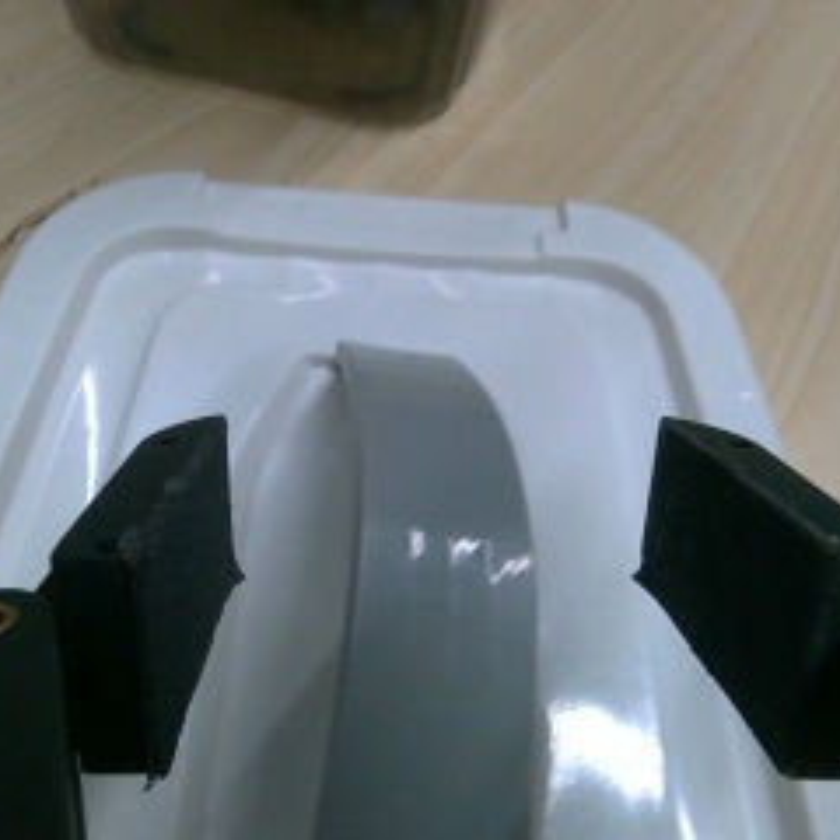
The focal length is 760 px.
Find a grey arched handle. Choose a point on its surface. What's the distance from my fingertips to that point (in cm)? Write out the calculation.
Where the fingertips would meet: at (439, 470), depth ≈ 11.4 cm
Grey arched handle: at (428, 561), depth ≈ 10.1 cm
Ahead = object depth - fingertip depth = 10.1 - 11.4 = -1.3 cm
Right of the fingertips ≈ -0.2 cm
Down from the fingertips ≈ 1.1 cm
Distance = sqrt(ahead^2 + right^2 + down^2) = sqrt((-1.3)^2 + (-0.2)^2 + 1.1^2) = 1.7 cm
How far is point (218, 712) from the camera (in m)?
0.134
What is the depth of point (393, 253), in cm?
18.4
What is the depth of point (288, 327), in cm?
17.2
